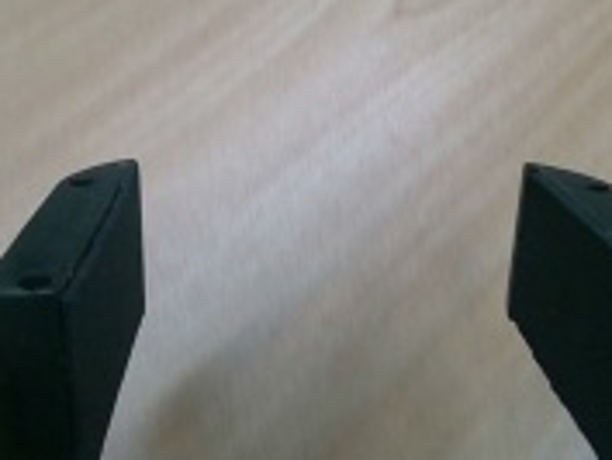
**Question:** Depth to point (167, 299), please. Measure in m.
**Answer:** 0.13

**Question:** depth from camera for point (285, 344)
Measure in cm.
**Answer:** 12

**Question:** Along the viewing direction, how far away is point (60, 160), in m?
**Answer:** 0.14

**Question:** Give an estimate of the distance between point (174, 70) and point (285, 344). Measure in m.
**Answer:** 0.06

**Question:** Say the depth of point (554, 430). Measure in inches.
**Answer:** 5

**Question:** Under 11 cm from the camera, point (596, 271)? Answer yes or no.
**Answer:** yes

